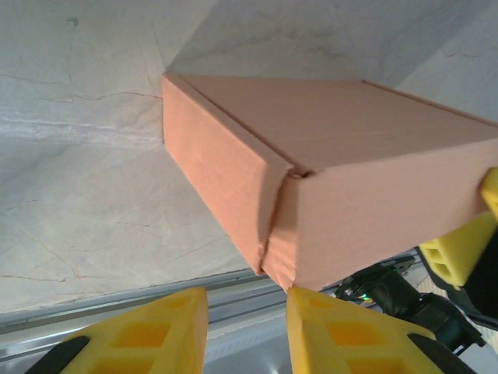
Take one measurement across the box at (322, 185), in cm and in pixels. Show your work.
Real size ≈ 13.6 cm
Edges: (189, 179), (478, 192)
Apparent size = √((478 - 189)² + (192 - 179)²) = 289 px
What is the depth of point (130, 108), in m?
0.150
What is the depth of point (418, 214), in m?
0.122
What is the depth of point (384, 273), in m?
0.495
